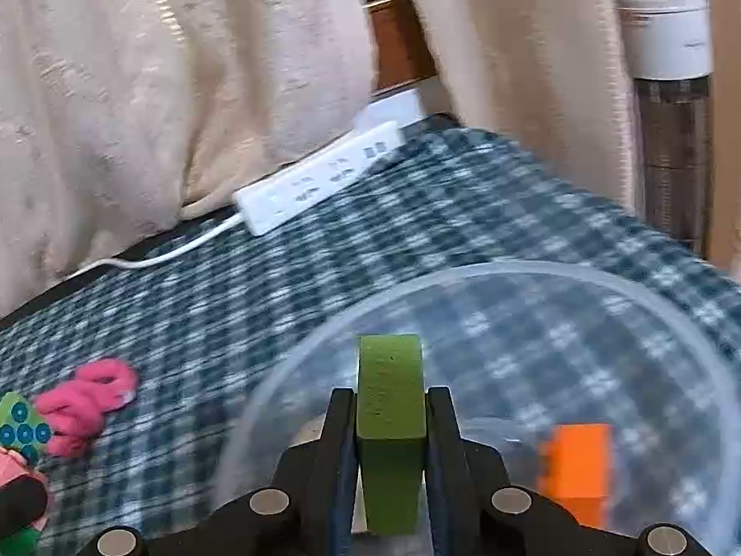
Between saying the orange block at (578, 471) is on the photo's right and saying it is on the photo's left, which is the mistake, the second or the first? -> the second
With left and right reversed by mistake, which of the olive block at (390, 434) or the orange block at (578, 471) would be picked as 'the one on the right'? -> the olive block
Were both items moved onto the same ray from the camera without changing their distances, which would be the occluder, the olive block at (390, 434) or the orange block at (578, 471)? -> the olive block
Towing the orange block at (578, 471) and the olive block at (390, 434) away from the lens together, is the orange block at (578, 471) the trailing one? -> no
